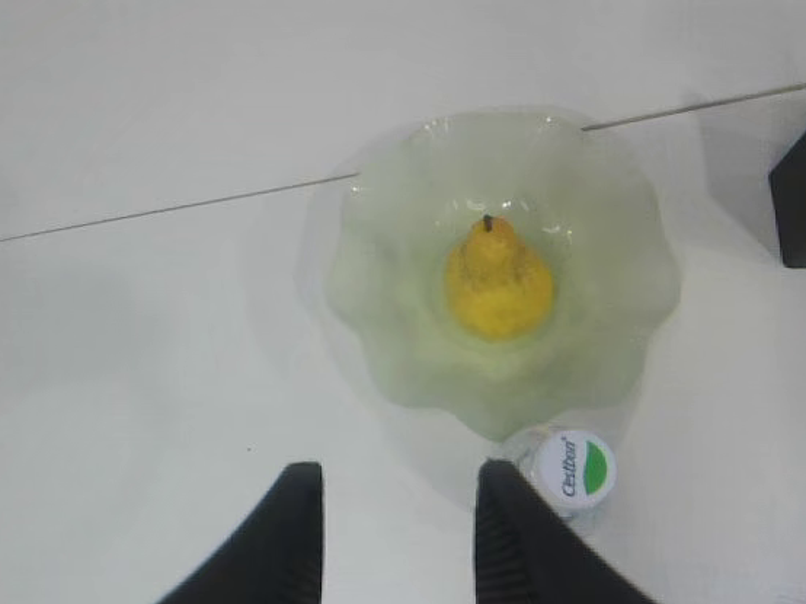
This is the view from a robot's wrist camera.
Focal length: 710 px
What is the separation between the fingertips and the bottle at (568, 465) in centimeters? around 18.8 centimetres
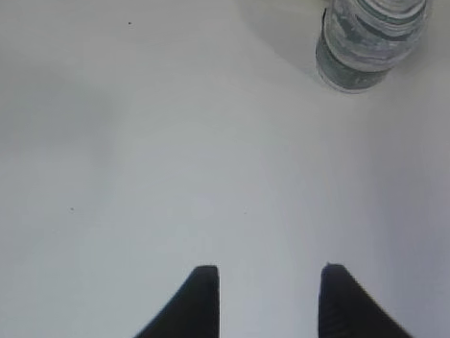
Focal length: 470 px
What is the separation between the fingertips and the bottle at (377, 13) in centimeters? around 18.6 centimetres
